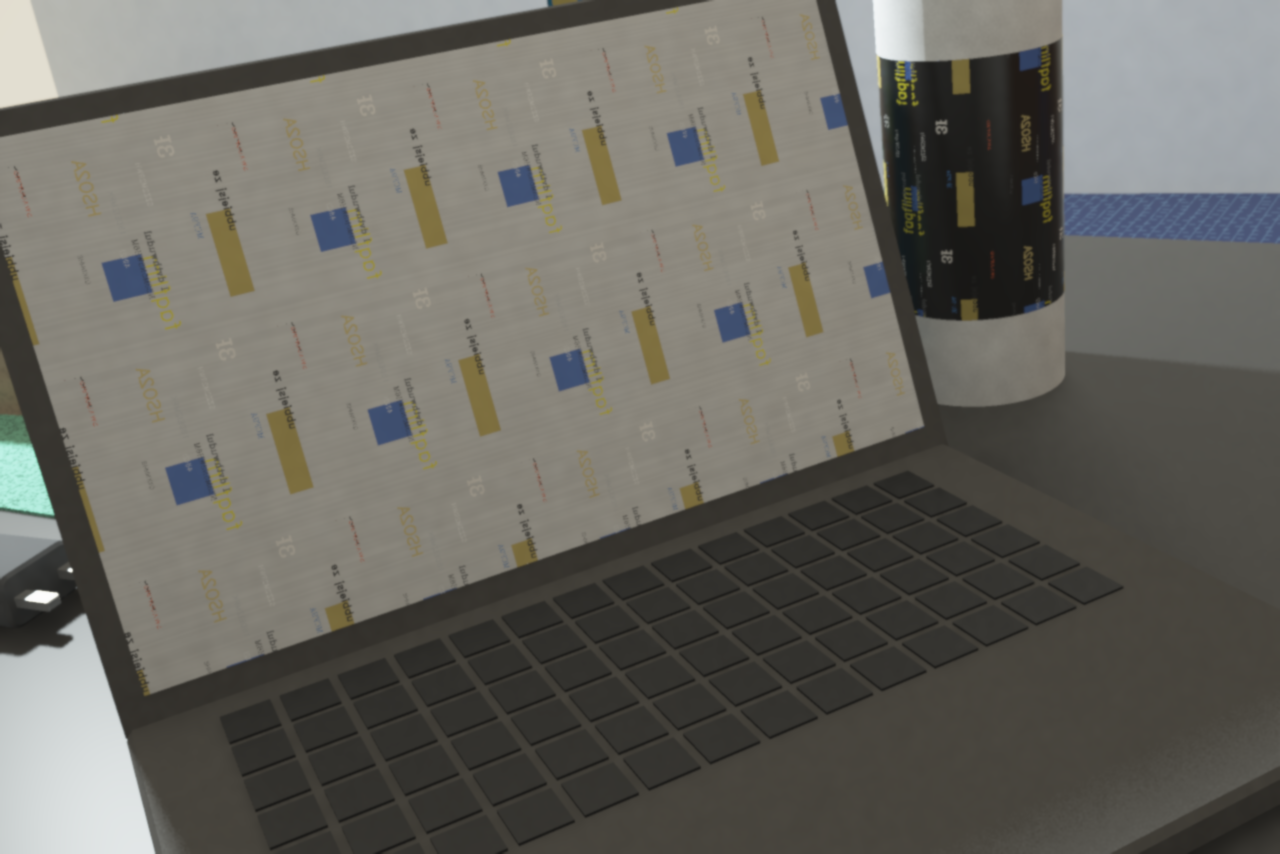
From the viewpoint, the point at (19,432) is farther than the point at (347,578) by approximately 27 centimeters.
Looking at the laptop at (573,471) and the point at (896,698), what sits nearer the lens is the point at (896,698).
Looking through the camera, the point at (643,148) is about 49 centimeters away.
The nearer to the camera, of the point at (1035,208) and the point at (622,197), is the point at (622,197).
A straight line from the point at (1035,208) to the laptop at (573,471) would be 23 centimeters long.
